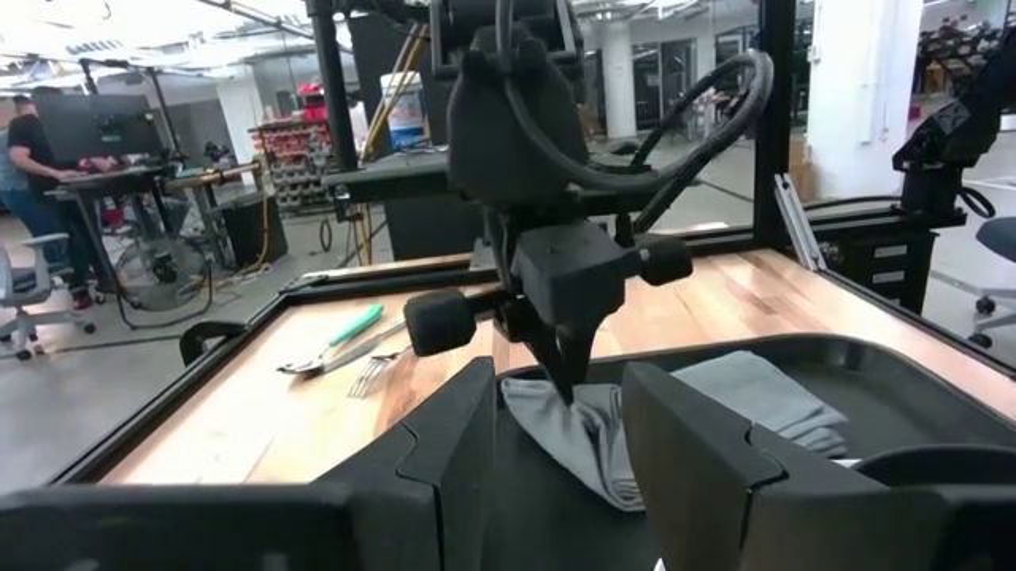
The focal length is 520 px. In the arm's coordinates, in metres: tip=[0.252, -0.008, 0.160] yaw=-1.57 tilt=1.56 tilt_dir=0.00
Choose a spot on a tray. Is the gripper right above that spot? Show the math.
Tray: at (556, 528)
Where the gripper would land: below the image
Gap right in the image: about -0.008 m
Gap up in the image: about 0.142 m
Image right, in the arm's axes = (cos(yaw), sin(yaw)) = (cos(-1.57), sin(-1.57)) = (0.001, -1.000)
Image up, in the arm's axes = (-sin(yaw), cos(yaw)) = (1.000, 0.001)
Move = gap right * image right + gap up * image up = -0.008 * (0.001, -1.000) + 0.142 * (1.000, 0.001) = (0.142, 0.008) m
Goal = tip + move = (0.252, -0.008) + (0.142, 0.008) = (0.394, 0.000) m
Length of the move = sqrt(0.142^2 + 0.008^2) = 0.142 m
Lined up (within 0.02 m)? 0.142 >= 0.02, so no
